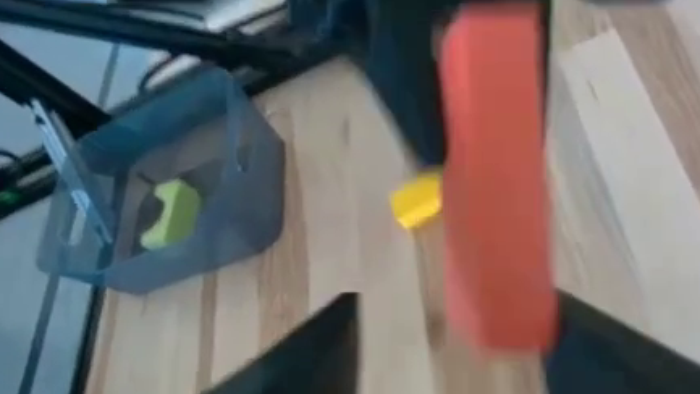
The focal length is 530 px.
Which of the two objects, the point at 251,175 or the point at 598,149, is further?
the point at 251,175

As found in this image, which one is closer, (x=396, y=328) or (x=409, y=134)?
(x=409, y=134)

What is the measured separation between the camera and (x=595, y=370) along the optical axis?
0.240 feet

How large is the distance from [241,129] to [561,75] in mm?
241

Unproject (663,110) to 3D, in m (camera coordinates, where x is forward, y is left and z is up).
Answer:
(0.316, -0.197, 0.055)

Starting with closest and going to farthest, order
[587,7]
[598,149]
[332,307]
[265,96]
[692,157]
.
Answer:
1. [332,307]
2. [692,157]
3. [598,149]
4. [587,7]
5. [265,96]

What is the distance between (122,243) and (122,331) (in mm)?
99

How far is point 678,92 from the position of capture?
1.041 ft

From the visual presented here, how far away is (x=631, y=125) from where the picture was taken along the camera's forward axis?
1.061 ft

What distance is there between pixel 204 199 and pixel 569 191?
0.331 m

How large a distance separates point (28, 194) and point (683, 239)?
0.706 m

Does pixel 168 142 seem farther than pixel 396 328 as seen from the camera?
Yes

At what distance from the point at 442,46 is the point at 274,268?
331 mm

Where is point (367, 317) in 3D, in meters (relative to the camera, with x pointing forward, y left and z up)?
(0.356, -0.013, -0.083)

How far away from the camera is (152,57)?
2.221 feet

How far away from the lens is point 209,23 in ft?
2.122

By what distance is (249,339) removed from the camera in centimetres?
40.0

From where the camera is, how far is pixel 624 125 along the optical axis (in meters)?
0.325

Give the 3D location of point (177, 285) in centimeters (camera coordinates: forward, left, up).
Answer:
(47.2, 15.1, -7.8)

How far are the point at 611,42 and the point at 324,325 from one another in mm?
358

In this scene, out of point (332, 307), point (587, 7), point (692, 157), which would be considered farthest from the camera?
point (587, 7)

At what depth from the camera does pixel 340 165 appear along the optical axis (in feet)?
1.446

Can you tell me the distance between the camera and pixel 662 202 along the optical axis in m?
0.290
